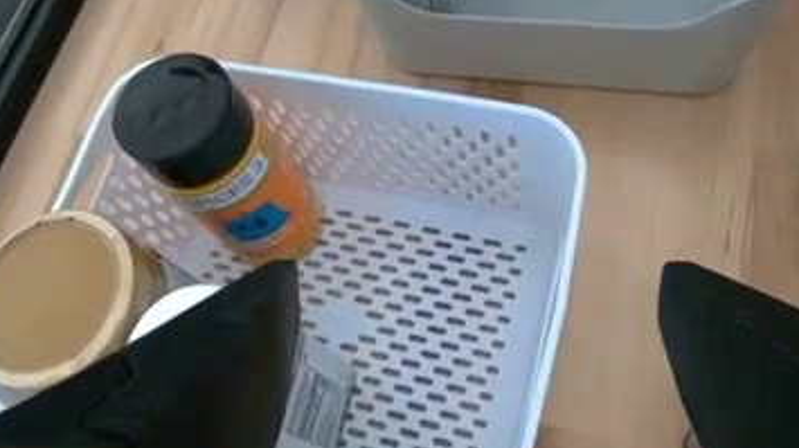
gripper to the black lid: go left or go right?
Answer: left
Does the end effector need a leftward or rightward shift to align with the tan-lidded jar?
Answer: left
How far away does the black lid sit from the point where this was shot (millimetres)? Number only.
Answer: 258
